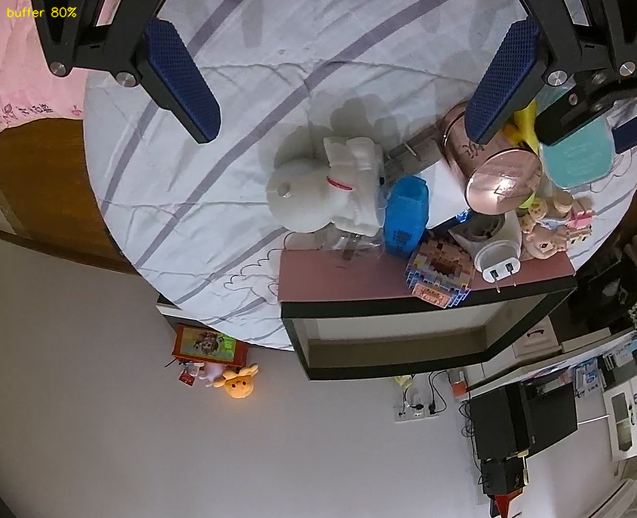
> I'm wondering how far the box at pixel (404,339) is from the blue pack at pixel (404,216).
31.4 centimetres.
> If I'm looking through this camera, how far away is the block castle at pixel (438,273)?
19.8 centimetres.
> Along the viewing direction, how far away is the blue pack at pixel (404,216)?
15.5 centimetres.
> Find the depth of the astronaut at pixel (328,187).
13.6 centimetres.
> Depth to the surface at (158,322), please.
140.9 centimetres.
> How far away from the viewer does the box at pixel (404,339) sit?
42.0 centimetres.
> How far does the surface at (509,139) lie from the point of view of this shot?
10.7 centimetres.
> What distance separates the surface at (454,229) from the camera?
20.0 centimetres.
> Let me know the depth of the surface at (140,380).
121.3 centimetres.
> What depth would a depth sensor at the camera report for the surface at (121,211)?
20.2 centimetres.
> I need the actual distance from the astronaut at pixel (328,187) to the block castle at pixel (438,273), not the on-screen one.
11.0 centimetres.
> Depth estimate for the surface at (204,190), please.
18.5 centimetres.
